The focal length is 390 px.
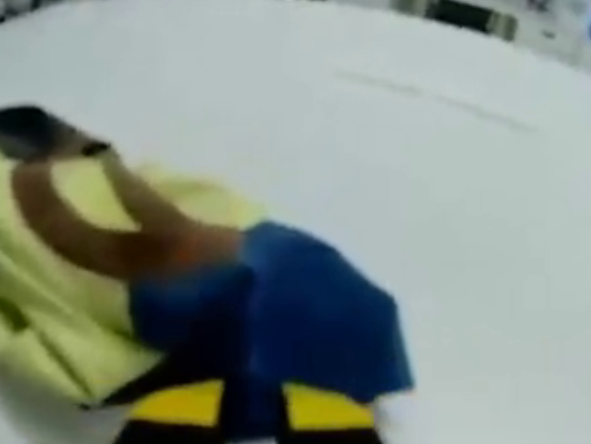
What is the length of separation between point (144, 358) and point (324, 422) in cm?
7.3

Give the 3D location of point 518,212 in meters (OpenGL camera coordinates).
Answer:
(0.181, 0.005, -0.274)

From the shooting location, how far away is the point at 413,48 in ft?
2.080

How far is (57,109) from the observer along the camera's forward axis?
0.386m

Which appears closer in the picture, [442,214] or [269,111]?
[442,214]

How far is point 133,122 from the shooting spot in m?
0.355

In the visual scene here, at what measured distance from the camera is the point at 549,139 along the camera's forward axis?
391mm

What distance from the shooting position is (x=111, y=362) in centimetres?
12.1

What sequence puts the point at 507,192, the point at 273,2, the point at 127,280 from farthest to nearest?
1. the point at 273,2
2. the point at 507,192
3. the point at 127,280

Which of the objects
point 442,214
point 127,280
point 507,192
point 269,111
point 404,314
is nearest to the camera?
point 127,280

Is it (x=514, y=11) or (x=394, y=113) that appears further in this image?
(x=514, y=11)

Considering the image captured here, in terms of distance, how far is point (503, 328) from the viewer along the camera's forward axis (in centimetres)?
19.2

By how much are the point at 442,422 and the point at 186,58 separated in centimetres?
55.6

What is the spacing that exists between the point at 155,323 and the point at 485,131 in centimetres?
39.0

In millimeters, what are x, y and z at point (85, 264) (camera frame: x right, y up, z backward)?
(-76, -16, -126)

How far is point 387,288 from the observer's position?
21.4 centimetres

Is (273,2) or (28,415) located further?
(273,2)

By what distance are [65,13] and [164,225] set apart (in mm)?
1404

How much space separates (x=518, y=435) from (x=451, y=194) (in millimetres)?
190

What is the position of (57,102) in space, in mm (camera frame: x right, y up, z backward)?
(-297, 151, -402)

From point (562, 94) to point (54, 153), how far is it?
741 mm

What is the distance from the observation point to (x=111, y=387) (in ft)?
0.386

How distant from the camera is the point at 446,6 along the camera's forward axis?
272.0 centimetres
